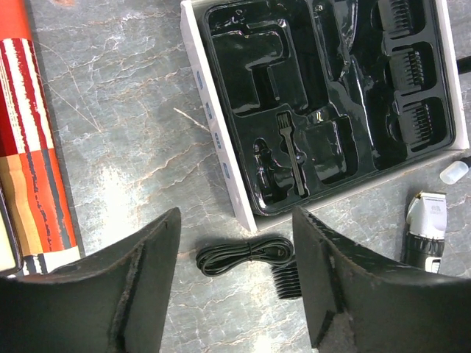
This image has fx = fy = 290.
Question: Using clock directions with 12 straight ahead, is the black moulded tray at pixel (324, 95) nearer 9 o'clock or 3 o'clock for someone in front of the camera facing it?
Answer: 9 o'clock.

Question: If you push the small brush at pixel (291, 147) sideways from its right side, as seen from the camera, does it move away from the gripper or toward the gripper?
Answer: Toward the gripper.

